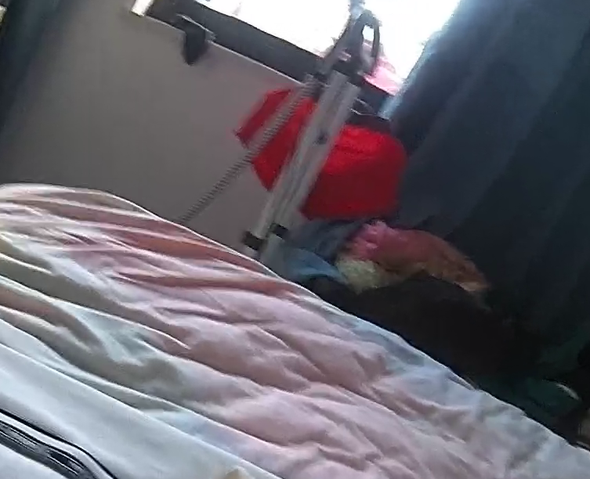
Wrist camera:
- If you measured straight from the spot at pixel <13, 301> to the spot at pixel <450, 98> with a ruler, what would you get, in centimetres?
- 142.3cm
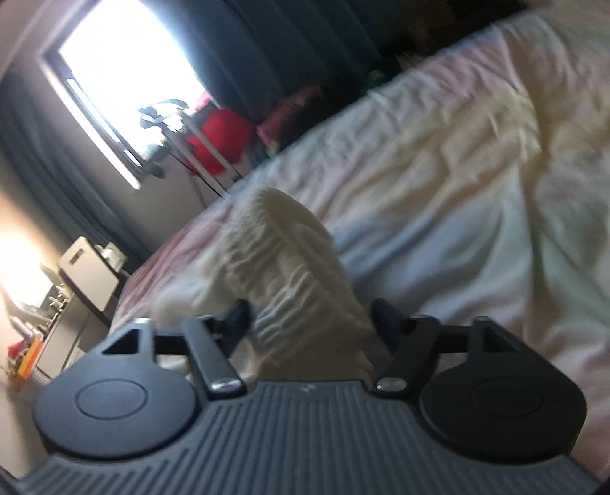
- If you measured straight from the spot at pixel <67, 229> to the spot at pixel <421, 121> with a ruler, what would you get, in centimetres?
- 220.9cm
